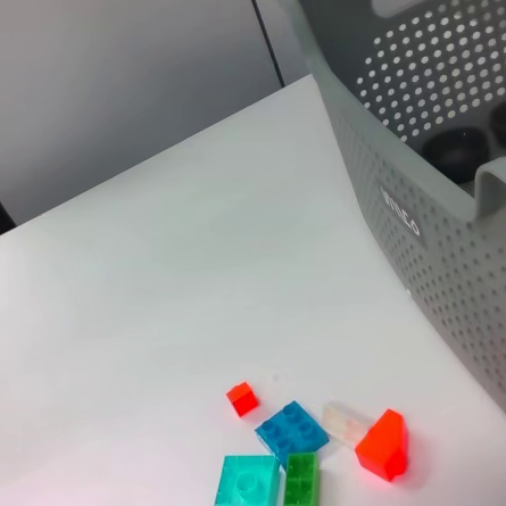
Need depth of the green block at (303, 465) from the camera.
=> The green block at (303, 465) sits about 14.8 inches away.
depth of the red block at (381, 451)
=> 14.2 inches, roughly.
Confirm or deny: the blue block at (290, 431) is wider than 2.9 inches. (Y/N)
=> N
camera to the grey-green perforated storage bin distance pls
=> I'd estimate 20.3 inches.
